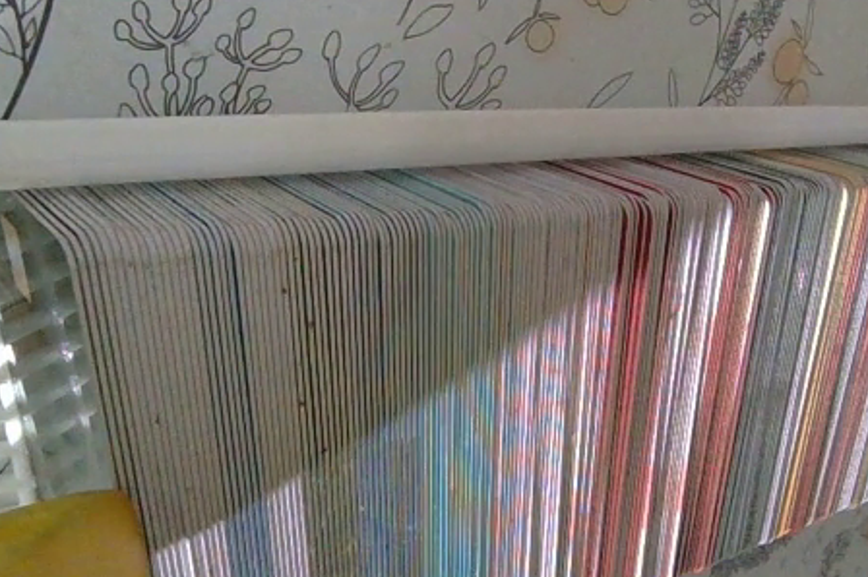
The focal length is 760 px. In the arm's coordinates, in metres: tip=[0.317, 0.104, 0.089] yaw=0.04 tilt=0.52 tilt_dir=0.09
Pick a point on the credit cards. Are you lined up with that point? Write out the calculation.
Credit cards: pixel (560, 390)
Where the gripper would land: (445, 432)
Error right in the image ≈ 0.020 m
Error up in the image ≈ 0.000 m
Image right, in the arm's axes = (cos(yaw), sin(yaw)) = (cos(0.04), sin(0.04)) = (0.999, 0.040)
Image up, in the arm's axes = (-sin(yaw), cos(yaw)) = (-0.040, 0.999)
Move = error right · image right + error up · image up = 0.020 · (0.999, 0.040) + 0.000 · (-0.040, 0.999) = (0.020, 0.001) m
New position = tip + move = (0.317, 0.104) + (0.020, 0.001) = (0.337, 0.105) m
Length of the move = √(0.020² + 0.001²) = 0.02002 m
Lined up (within 0.02 m)? 0.02002 ≥ 0.02, so no
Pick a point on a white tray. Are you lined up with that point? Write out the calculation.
White tray: pixel (465, 140)
Where the gripper would land: (445, 432)
Error right in the image ≈ 0.013 m
Error up in the image ≈ 0.038 m
Image right, in the arm's axes = (cos(yaw), sin(yaw)) = (cos(0.04), sin(0.04)) = (0.999, 0.040)
Image up, in the arm's axes = (-sin(yaw), cos(yaw)) = (-0.040, 0.999)
Move = error right · image right + error up · image up = 0.013 · (0.999, 0.040) + 0.038 · (-0.040, 0.999) = (0.011, 0.038) m
New position = tip + move = (0.317, 0.104) + (0.011, 0.038) = (0.328, 0.142) m
Length of the move = √(0.011² + 0.038²) = 0.040 m
Lined up (within 0.02 m)? 0.040 ≥ 0.02, so no
